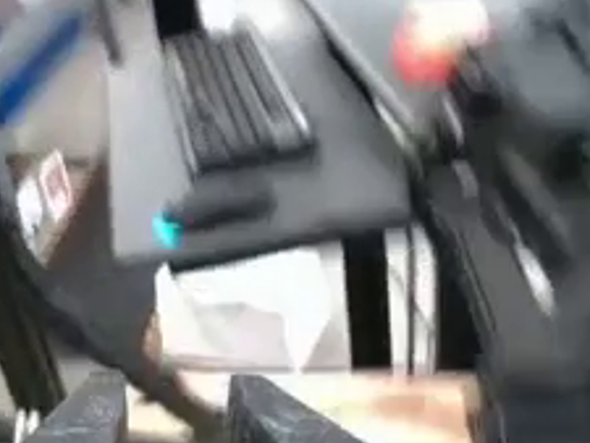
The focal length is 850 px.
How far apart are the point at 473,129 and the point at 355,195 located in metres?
0.37

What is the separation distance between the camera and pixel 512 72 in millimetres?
554

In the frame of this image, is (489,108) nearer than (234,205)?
Yes

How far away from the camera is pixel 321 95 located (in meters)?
1.16

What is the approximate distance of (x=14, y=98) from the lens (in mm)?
2285

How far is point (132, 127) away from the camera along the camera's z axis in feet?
3.66

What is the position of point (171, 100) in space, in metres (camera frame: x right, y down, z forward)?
(-0.172, -0.166, 1.171)

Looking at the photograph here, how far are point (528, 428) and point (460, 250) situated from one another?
0.525 feet

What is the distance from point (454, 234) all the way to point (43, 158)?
1.86 metres

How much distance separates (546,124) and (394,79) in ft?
1.91

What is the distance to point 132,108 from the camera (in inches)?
45.82

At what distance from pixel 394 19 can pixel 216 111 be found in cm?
28.4

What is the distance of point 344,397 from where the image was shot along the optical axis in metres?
0.75

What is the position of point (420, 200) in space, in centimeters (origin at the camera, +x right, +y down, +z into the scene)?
(10.2, -1.7, 78.0)

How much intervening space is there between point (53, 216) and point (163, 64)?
104.0 centimetres

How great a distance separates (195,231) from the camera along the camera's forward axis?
3.012ft

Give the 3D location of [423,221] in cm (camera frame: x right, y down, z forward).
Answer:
(10.5, 0.1, 78.1)

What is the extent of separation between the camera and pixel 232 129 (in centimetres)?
106.3

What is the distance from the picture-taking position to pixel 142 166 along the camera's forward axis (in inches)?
40.38
